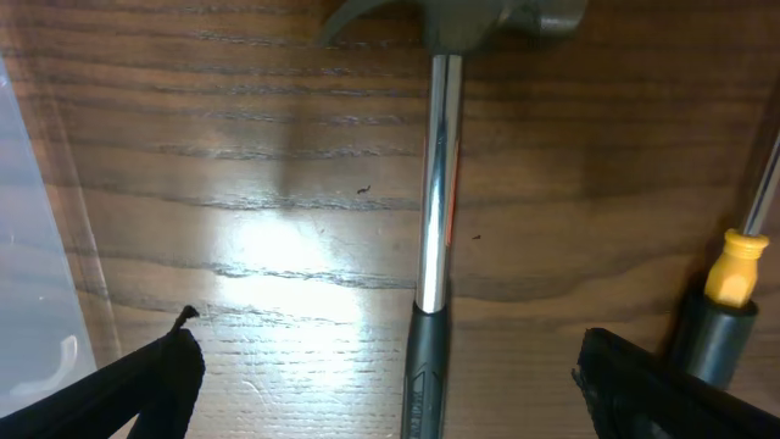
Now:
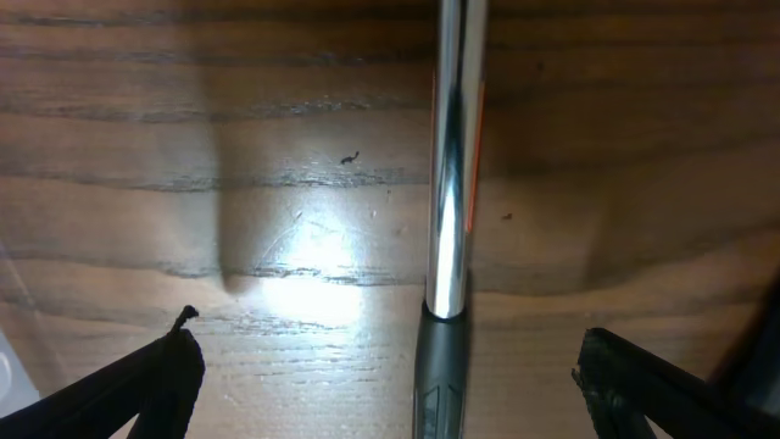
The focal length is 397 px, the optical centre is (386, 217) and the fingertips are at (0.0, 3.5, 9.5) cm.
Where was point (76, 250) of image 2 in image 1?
[150, 252]
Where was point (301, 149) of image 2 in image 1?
[329, 182]
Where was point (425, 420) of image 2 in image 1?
[413, 403]
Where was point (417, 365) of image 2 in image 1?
[407, 354]
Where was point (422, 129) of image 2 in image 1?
[417, 171]
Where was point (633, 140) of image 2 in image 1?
[567, 184]
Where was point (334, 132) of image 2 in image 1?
[353, 170]
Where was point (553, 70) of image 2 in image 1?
[509, 134]
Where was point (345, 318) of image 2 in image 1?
[351, 316]
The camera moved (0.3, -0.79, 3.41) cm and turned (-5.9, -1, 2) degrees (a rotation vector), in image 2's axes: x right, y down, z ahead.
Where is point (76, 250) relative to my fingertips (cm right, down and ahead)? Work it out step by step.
In image 1: (150, 252)
Lens distortion: small
Corrected for the turn = (150, 252) rotated by (5.9, 1, -2) degrees = (161, 219)
Shift in x = 161 − 76 = 85 px
Pixels from centre = 161 − 386 = -225 px
Depth = (focal length × move right − pixels from centre × move ahead) / shift = (397 × 0.3 − (-225) × 3.41) / 85 = (119.1 − (-767.25)) / 85 = 886.35 / 85 = 10.4 cm
Right of the camera = (x − centre x) × depth / focal length = (76 − 386) × 10.4 / 397 = -8.1 cm
Down from the camera = (y − centre y) × depth / focal length = (250 − 217) × 10.4 / 397 = 0.9 cm
Offset = (right, down, depth) − fingertips = (-8.1, 0.9, 10.4) − (0.0, 3.5, 9.5) = (-8.1, -2.6, 0.9) cm
Between the fingers? no
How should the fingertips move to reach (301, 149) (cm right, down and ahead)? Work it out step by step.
In image 1: (329, 182)
Lens distortion: small
Corrected for the turn = (329, 182) rotated by (5.9, 1, -2) degrees = (333, 142)
Shift in x = 333 − 301 = 32 px
Pixels from centre = 333 − 386 = -53 px
Depth = (focal length × move right − pixels from centre × move ahead) / shift = (397 × 0.3 − (-53) × 3.41) / 32 = (119.1 − (-180.73)) / 32 = 299.83 / 32 = 9.4 cm
Right of the camera = (x − centre x) × depth / focal length = (301 − 386) × 9.4 / 397 = -2.0 cm
Down from the camera = (y − centre y) × depth / focal length = (149 − 217) × 9.4 / 397 = -1.6 cm
Offset = (right, down, depth) − fingertips = (-2.0, -1.6, 9.4) − (0.0, 3.5, 9.5) = (-2.0, -5.1, -0.1) cm
Between the fingers? no
